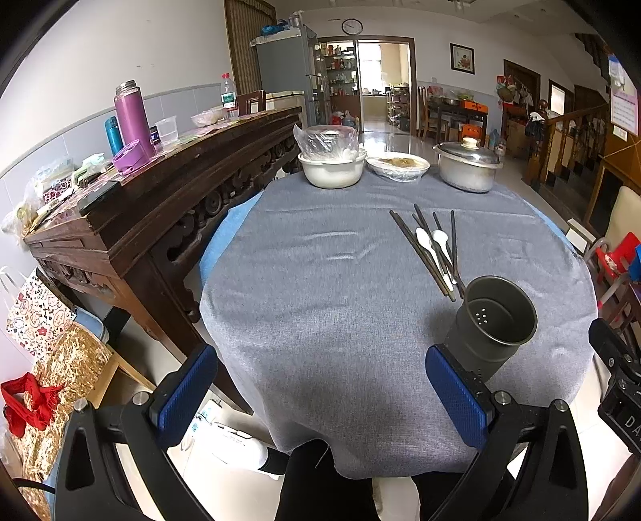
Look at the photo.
* **the spot at (x=281, y=109) distance from viewpoint:** 795 mm
* **further back: the spot at (x=392, y=116) or the spot at (x=238, y=92):** the spot at (x=392, y=116)
* **the spot at (x=463, y=389) observed depth:** 72 mm
